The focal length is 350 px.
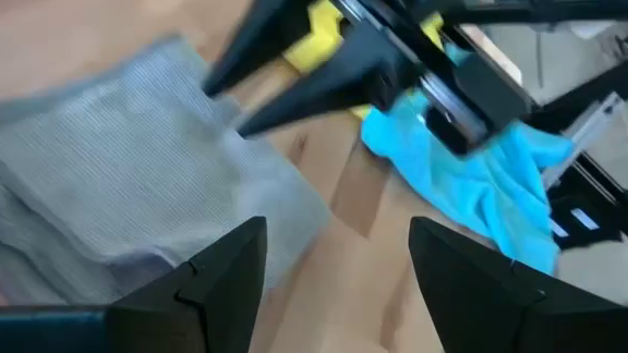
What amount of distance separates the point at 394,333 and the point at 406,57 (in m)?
0.181

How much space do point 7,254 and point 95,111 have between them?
0.278ft

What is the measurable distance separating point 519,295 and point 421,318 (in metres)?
0.219

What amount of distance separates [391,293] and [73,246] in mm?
199

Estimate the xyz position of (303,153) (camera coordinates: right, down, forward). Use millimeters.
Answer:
(-8, -18, 267)

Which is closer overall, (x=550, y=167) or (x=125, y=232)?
(x=125, y=232)

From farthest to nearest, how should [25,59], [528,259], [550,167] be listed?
[550,167] > [528,259] > [25,59]

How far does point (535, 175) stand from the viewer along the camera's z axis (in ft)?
1.224

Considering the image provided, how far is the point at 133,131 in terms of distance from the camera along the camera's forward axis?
204 mm

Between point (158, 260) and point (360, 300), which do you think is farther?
point (360, 300)

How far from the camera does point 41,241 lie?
0.159m

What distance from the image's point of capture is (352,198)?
0.274 meters

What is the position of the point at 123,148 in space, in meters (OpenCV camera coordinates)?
(-0.107, -0.016, 0.197)

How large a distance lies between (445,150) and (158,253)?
26.9 cm

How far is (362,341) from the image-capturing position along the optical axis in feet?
0.741

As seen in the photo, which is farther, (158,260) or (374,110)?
(374,110)

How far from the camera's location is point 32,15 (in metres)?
0.201

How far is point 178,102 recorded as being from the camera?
22.5 centimetres

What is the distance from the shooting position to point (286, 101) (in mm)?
172

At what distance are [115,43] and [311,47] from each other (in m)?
0.145

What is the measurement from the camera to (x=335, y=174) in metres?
0.274

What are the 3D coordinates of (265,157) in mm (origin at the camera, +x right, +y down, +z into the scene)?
(-34, -13, 246)

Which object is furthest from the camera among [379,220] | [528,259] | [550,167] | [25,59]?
[550,167]
